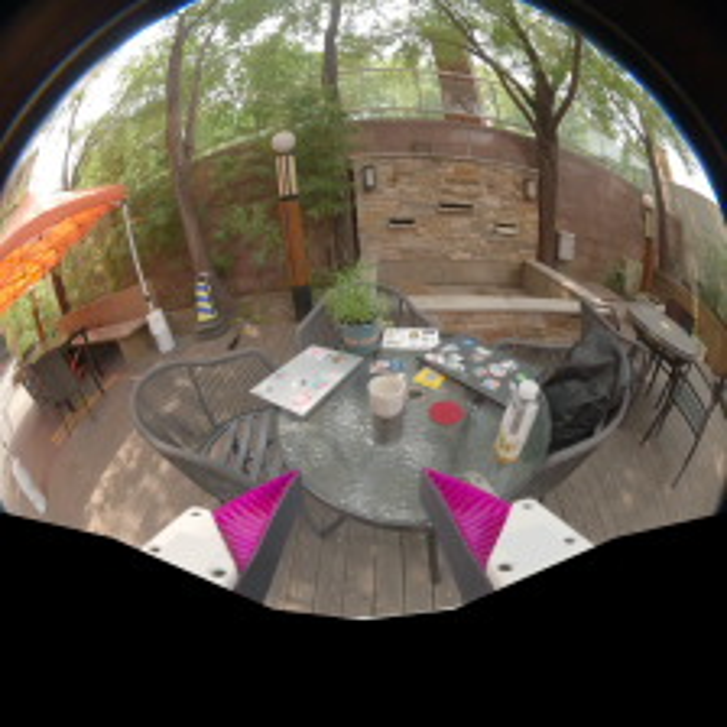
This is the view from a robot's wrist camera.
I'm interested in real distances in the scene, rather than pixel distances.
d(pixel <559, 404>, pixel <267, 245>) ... 2.7 m
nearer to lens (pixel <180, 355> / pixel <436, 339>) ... Pixel <436, 339>
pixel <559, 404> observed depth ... 0.7 m
